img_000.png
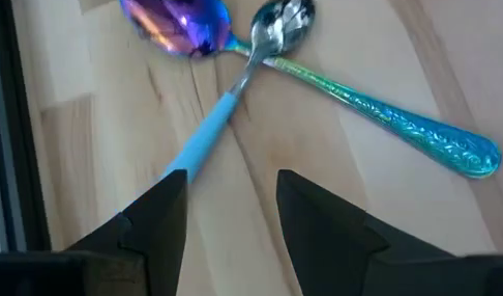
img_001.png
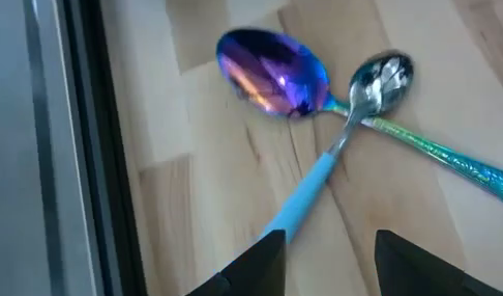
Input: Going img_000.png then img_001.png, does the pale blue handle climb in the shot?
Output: No
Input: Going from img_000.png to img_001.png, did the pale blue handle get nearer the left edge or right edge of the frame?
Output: Right edge
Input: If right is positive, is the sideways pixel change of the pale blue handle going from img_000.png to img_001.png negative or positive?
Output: Positive
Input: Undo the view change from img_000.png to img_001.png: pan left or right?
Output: Right
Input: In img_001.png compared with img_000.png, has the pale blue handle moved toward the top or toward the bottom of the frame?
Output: Toward the bottom
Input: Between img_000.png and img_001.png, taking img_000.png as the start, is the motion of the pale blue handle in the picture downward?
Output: Yes
